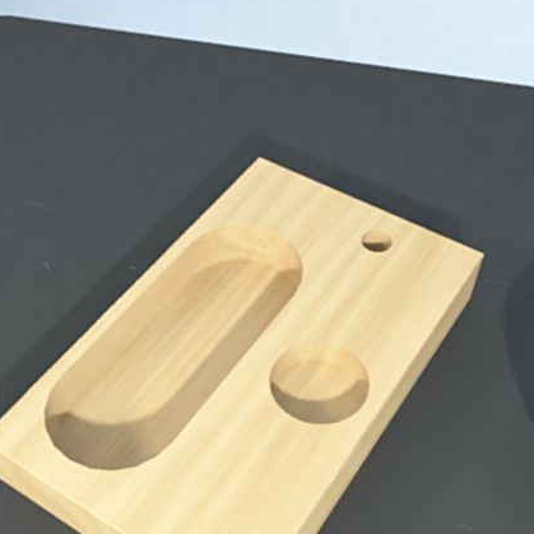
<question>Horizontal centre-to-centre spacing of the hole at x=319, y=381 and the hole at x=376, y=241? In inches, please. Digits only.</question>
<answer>2.9</answer>
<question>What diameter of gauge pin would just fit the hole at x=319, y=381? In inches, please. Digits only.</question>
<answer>1.4</answer>
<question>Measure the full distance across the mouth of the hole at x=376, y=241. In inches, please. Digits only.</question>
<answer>0.5</answer>
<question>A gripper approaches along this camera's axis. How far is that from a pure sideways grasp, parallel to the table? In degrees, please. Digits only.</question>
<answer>48</answer>
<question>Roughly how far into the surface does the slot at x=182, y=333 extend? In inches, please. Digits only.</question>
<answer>0.8</answer>
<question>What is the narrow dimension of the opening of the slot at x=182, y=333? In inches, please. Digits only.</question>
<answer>2.0</answer>
